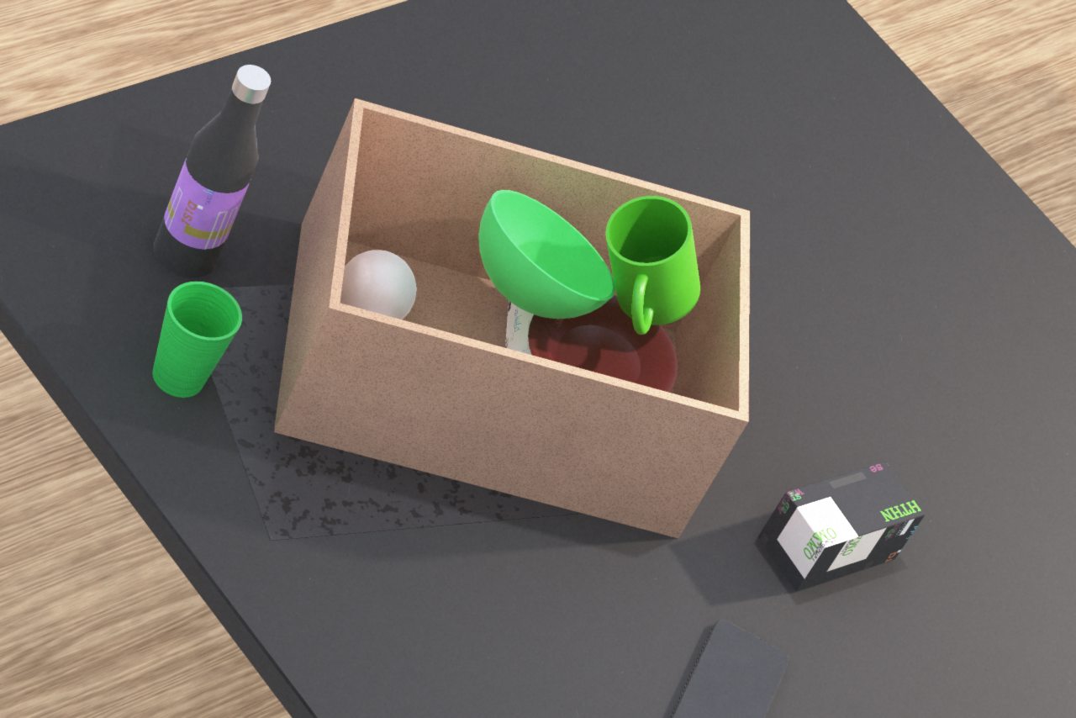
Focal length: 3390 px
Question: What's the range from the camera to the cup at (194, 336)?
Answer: The cup at (194, 336) sits about 9.5 ft away.

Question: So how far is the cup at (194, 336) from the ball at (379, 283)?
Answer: 0.7 ft or so.

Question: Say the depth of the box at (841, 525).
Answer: Close to 10.0 ft.

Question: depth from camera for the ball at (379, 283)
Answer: Around 10.0 ft.

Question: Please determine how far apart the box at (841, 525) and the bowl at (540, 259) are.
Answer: Looks like 1.2 ft.

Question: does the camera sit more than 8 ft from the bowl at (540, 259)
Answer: Yes.

